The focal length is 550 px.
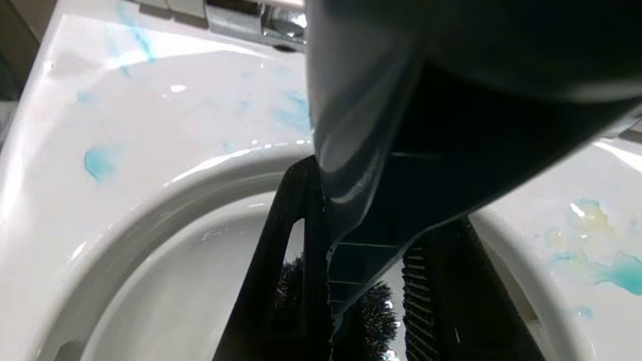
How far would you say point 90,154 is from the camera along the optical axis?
11.12 inches

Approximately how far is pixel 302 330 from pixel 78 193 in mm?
230

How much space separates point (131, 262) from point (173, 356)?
0.333 ft

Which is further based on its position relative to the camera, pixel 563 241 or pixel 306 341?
pixel 563 241

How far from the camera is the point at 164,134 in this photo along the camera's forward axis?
0.287m

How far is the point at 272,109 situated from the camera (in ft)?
0.964

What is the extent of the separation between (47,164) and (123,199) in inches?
1.76

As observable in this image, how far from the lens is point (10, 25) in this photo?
438 mm

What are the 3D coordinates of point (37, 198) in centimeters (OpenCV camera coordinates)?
(-14.6, 0.9, 27.5)

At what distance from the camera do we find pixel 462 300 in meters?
0.087

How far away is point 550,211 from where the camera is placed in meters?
0.287

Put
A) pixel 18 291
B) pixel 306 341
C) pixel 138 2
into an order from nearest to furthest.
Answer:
pixel 306 341
pixel 18 291
pixel 138 2

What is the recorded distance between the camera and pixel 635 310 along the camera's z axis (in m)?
0.276

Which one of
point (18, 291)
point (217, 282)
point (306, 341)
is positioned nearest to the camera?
point (306, 341)

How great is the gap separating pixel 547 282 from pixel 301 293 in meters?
0.226

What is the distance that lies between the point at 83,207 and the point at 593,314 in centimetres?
26.6

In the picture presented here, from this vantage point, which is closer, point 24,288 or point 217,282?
point 24,288

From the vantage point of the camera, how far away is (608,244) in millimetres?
284

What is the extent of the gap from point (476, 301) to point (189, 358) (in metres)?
0.336

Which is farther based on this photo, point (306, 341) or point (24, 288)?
point (24, 288)

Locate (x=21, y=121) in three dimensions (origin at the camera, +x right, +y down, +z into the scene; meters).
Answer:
(-0.160, -0.032, 0.285)

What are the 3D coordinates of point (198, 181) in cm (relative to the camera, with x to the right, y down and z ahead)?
(-6.5, 0.0, 28.7)

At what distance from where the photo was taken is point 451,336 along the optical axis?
81 millimetres
